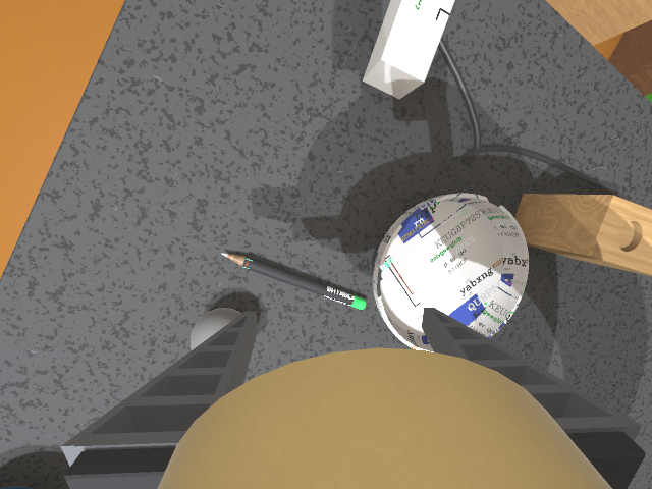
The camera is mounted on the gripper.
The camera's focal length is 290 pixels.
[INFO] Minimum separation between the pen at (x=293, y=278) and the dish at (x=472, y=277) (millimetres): 8
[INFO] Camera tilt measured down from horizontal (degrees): 75
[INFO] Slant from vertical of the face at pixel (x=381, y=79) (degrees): 0
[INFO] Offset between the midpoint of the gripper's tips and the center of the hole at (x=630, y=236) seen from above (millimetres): 204
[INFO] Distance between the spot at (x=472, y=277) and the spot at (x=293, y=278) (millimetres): 150
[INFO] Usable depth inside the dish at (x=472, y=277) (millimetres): 19
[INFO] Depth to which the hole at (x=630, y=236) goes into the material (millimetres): 5
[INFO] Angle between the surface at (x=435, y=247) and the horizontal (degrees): 0
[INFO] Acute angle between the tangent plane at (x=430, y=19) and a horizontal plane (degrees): 0
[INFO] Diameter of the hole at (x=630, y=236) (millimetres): 20
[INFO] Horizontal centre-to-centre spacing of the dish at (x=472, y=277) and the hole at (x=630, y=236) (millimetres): 100
